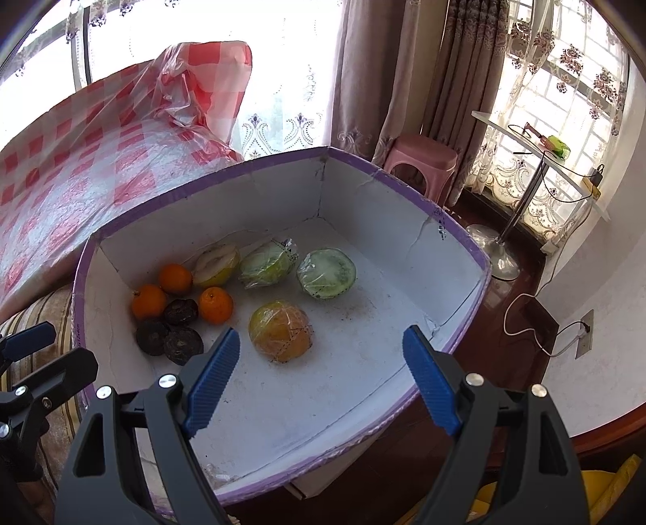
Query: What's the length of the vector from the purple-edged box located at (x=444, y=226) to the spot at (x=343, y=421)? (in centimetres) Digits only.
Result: 20.5
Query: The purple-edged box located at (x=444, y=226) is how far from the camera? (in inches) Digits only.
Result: 8.7
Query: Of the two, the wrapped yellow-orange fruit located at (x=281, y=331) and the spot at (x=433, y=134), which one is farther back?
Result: spot at (x=433, y=134)
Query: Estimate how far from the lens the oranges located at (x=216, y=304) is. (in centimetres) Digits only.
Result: 22.7
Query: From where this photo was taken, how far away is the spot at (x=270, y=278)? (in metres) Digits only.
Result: 0.250
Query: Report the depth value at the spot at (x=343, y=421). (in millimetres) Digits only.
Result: 189
